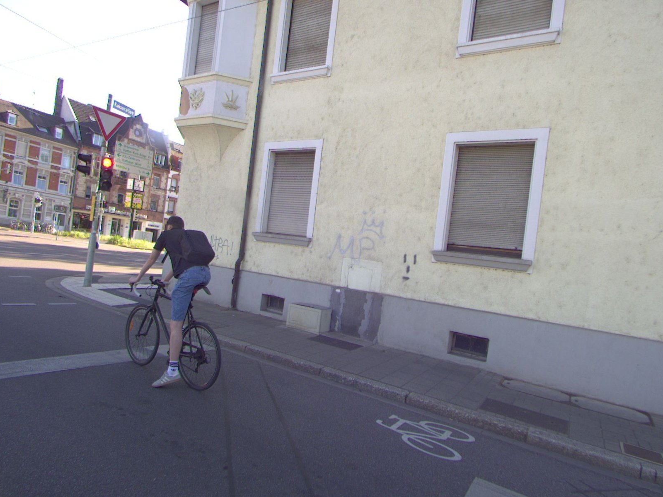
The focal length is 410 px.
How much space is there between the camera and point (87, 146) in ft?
184

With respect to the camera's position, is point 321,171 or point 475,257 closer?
point 475,257

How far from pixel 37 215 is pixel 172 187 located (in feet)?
66.8

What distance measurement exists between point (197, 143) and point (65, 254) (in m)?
13.3

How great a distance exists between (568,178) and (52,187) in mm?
61612

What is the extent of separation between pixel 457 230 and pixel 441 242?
14.1 inches

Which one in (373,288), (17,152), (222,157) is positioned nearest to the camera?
(373,288)

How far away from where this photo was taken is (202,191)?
32.7 feet

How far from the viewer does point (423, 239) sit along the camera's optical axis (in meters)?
6.95

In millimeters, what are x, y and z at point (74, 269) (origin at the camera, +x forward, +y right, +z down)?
(13875, -8657, 699)

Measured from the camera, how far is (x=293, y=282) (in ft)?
27.1

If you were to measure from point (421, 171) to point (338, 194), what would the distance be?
167 centimetres

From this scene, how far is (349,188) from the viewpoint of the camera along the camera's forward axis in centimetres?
778

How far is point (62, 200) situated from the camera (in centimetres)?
5390

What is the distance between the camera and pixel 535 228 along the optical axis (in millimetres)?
6042

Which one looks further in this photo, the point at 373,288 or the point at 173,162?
the point at 173,162

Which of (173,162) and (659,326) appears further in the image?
(173,162)

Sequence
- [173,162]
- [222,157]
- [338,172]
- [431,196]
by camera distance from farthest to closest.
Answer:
[173,162] → [222,157] → [338,172] → [431,196]

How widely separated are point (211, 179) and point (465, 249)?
6.15 m

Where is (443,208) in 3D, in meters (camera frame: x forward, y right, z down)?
(6.79, 1.86, -0.65)

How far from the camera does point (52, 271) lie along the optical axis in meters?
12.5

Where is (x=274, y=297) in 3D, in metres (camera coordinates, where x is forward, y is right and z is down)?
(8.73, -1.22, 1.01)

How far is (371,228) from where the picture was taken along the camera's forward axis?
7.49 m
